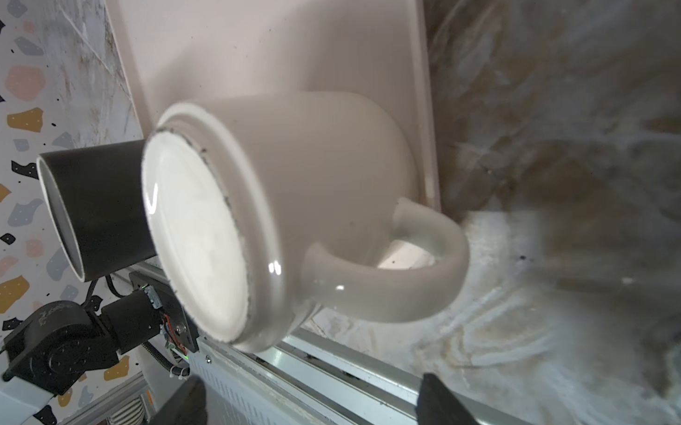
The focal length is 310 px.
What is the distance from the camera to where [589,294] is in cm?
11.1

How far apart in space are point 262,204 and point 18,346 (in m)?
0.428

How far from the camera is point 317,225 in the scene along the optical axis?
8.8cm

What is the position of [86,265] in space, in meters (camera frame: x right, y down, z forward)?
(-0.152, 0.030, 0.174)

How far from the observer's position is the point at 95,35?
1.060ft

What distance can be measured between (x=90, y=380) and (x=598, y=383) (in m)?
0.825

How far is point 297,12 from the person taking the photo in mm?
147

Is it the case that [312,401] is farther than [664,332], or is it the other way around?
[312,401]

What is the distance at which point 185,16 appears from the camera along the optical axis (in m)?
0.204

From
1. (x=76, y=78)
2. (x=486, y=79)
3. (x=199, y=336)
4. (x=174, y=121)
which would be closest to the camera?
(x=174, y=121)

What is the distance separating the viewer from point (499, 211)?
0.121m

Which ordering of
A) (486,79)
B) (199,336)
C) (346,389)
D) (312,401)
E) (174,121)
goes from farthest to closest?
(199,336) → (312,401) → (346,389) → (486,79) → (174,121)

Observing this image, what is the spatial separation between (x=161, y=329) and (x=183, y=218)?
37.9cm

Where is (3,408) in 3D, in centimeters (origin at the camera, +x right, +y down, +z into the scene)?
(-33.7, 18.4, 28.3)

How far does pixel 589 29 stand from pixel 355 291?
0.094 metres

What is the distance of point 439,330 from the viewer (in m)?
0.151

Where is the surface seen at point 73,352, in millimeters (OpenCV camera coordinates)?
(-286, 140, 310)

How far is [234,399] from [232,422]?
0.151ft

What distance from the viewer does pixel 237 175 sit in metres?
0.079

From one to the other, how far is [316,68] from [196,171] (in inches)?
3.52

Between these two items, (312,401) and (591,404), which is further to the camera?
(312,401)

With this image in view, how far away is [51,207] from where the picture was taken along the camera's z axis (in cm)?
19.7

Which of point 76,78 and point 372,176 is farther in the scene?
point 76,78
